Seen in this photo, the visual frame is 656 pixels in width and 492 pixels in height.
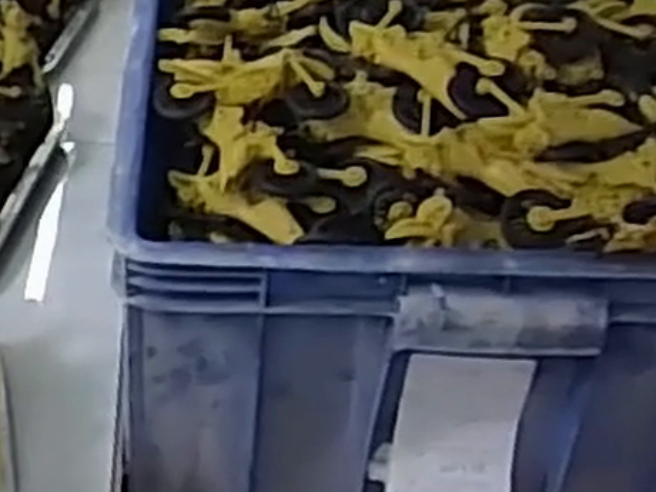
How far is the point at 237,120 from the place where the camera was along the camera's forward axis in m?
0.70

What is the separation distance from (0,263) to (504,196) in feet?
1.11

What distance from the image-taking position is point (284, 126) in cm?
70.1

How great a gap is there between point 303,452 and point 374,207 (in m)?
0.15

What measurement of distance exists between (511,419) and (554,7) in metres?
0.27

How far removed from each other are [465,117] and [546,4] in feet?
0.45

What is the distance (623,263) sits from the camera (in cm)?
61.3

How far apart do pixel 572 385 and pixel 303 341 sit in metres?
0.15

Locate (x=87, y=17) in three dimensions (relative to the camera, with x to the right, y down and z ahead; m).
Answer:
(-0.230, -0.219, 1.073)

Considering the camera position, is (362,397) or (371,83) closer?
(362,397)

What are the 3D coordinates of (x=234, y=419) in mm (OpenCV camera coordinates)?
(-54, 100, 662)

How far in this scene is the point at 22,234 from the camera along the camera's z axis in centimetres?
79.5

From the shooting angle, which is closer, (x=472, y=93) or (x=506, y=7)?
(x=472, y=93)

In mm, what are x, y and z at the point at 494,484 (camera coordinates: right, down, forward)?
(95, 139, 688)

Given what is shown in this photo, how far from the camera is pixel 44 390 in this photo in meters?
0.67

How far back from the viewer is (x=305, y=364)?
0.64 m

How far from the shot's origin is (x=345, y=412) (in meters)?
0.67

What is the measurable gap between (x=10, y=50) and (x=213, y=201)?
0.36m

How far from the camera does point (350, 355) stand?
25.32 inches

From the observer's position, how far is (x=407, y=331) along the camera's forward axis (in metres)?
0.60

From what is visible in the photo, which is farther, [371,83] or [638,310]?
[371,83]
